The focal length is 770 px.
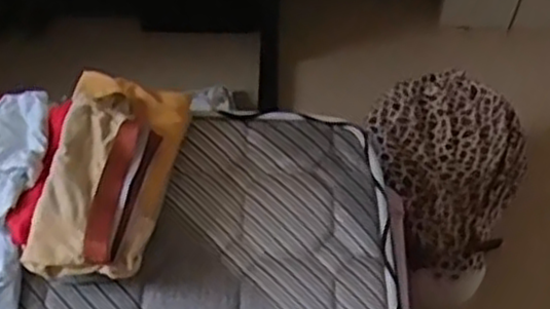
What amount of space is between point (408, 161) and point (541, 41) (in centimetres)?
71.3

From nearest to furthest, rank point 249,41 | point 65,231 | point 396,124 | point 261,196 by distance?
1. point 65,231
2. point 261,196
3. point 396,124
4. point 249,41

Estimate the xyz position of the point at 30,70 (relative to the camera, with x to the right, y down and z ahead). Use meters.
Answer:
(-0.576, -0.198, 1.808)

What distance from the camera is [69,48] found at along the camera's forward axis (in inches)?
70.10

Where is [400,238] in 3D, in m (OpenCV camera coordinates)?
(0.205, 0.138, 1.248)

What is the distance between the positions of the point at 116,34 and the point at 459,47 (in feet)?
2.731

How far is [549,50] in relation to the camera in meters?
1.829

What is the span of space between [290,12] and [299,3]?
3.8 cm

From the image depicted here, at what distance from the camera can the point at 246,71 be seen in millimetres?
1744

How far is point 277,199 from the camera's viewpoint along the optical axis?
1.024 metres

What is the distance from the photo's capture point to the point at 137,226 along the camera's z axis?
926mm

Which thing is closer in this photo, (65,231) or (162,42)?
(65,231)

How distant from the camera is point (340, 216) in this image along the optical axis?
3.333 ft

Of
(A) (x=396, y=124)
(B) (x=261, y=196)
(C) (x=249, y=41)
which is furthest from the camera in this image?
(C) (x=249, y=41)

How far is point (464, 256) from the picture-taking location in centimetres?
123.1

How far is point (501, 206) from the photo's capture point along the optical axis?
1261 millimetres

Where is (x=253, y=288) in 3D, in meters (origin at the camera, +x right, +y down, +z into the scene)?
(-0.027, 0.169, 0.959)

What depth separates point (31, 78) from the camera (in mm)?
1813

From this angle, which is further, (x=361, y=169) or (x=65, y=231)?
(x=361, y=169)

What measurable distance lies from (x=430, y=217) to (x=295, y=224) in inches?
13.19

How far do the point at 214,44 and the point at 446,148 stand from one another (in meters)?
0.653

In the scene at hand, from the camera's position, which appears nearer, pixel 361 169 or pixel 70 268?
pixel 70 268

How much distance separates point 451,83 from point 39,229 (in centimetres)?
78.4
